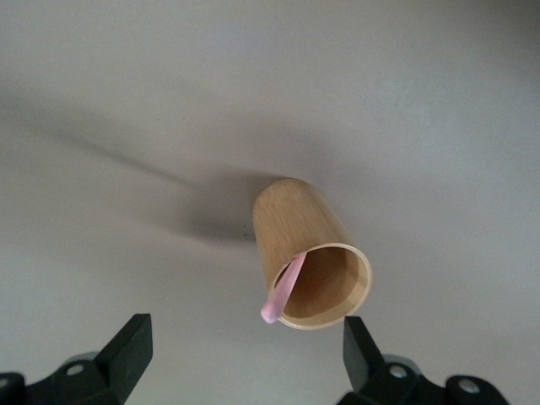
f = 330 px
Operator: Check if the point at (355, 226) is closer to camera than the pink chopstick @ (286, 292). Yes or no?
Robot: no
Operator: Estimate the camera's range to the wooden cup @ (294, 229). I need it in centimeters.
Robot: The camera sees the wooden cup @ (294, 229) at a depth of 25.8 centimeters.
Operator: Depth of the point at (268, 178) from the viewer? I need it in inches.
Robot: The point at (268, 178) sits 13.2 inches from the camera.
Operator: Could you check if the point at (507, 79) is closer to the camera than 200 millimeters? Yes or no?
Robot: no
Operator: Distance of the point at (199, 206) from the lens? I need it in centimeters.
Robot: From the viewpoint of this photo, the point at (199, 206) is 33.6 centimeters away.
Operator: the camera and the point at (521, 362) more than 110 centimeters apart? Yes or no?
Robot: no
